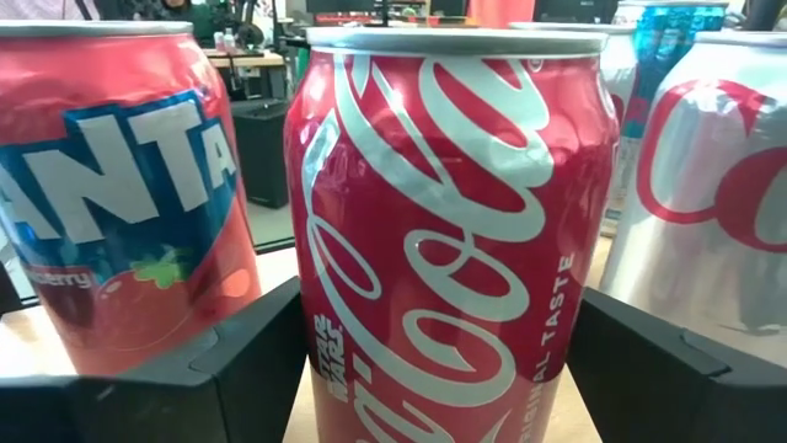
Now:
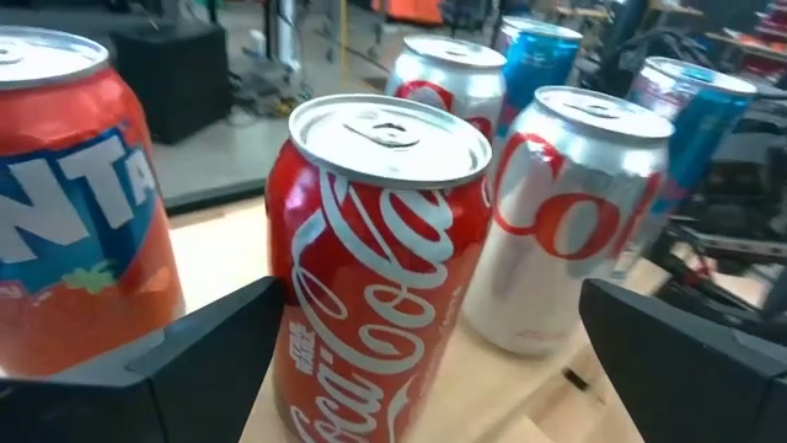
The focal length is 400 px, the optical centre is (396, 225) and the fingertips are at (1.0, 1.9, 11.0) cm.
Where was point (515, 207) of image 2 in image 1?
[680, 185]
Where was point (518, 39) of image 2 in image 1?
[644, 15]
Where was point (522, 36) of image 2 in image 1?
[648, 10]
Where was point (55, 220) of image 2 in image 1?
[124, 192]
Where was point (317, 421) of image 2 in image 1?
out of view
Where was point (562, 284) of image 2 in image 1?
[770, 292]
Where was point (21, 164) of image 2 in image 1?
[90, 120]
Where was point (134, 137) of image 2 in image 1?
[213, 108]
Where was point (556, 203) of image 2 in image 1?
[755, 165]
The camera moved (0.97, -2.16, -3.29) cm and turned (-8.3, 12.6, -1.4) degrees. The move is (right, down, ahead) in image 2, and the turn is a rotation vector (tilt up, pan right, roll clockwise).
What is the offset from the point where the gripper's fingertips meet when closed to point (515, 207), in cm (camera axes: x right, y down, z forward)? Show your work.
In image 1: (680, 185)
Lens distortion: small
With the camera's turn undone = (680, 185) rotated by (8.3, -12.6, 1.4) degrees = (570, 139)
Shift in y = 139 - 207 = -68 px
Pixels from centre = 139 - 225 = -86 px
Depth = (focal length * move down - pixels from centre * move ahead) / shift = (400 * (-2.16) - (-86) * (-3.29)) / (-68) = (-864 - 282.94) / (-68) = -1146.94 / (-68) = 16.9 cm
Right of the camera = (x - centre x) * depth / focal length = (515 - 396) * 16.9 / 400 = 5.0 cm
Down from the camera = (y - centre y) * depth / focal length = (207 - 225) * 16.9 / 400 = -0.8 cm
From the fingertips = (right, down, depth) - fingertips = (5.0, -0.8, 16.9) - (1.0, 1.9, 11.0) = (4.0, -2.7, 5.9) cm
Would closing now pinch that exact spot? no
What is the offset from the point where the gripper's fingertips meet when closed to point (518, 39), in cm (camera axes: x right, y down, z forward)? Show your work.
In image 1: (644, 15)
Lens distortion: small
With the camera's turn undone = (644, 15) rotated by (8.3, -12.6, 1.4) degrees = (556, -32)
Shift in y = -32 - 39 = -71 px
Pixels from centre = -32 - 225 = -257 px
Depth = (focal length * move down - pixels from centre * move ahead) / shift = (400 * (-2.16) - (-257) * (-3.29)) / (-71) = (-864 - 845.53) / (-71) = -1709.53 / (-71) = 24.1 cm
Right of the camera = (x - centre x) * depth / focal length = (518 - 396) * 24.1 / 400 = 7.4 cm
Down from the camera = (y - centre y) * depth / focal length = (39 - 225) * 24.1 / 400 = -11.2 cm
From the fingertips = (right, down, depth) - fingertips = (7.4, -11.2, 24.1) - (1.0, 1.9, 11.0) = (6.4, -13.1, 13.1) cm
Would closing now pinch that exact spot? no
